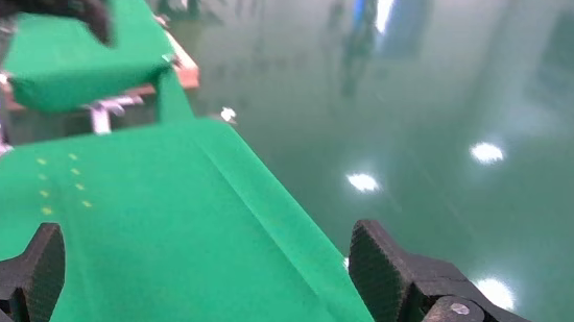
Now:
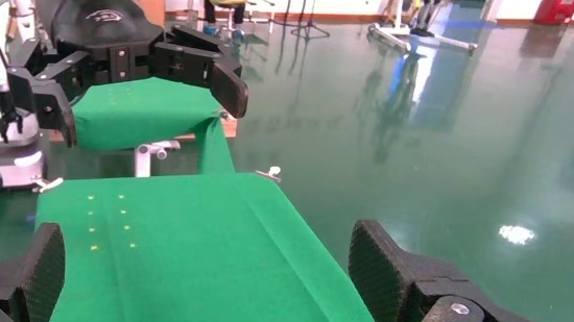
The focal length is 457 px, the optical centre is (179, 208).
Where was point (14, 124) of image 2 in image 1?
out of view
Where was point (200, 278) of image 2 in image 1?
[158, 231]
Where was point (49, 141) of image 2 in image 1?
[7, 110]
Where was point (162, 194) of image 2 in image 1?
[116, 150]
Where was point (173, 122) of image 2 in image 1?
[125, 75]
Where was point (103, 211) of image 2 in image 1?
[56, 173]
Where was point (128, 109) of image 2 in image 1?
[77, 67]
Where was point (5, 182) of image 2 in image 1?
out of view
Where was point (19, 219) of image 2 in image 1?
out of view
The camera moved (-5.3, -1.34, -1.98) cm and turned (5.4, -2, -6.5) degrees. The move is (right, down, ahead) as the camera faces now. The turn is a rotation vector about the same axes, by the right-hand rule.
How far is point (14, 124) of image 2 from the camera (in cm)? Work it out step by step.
In image 1: out of view, so can't triangulate
Estimated depth ≈ 181.1 cm
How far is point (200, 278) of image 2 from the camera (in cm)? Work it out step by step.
In image 1: (158, 231)
Lens distortion: small
Corrected for the turn = (158, 231) rotated by (-5.4, 2, 6.5) degrees = (169, 273)
Parallax in x = 169 - 200 = -31 px
Pixels from centre = 169 - 179 = -10 px
Depth = (focal length × move right - pixels from centre × move ahead) / parallax = (457 × (-5.3) - (-10) × (-1.98)) / (-31) = (-2422.1 - 19.8) / (-31) = -2441.9 / (-31) = 78.8 cm
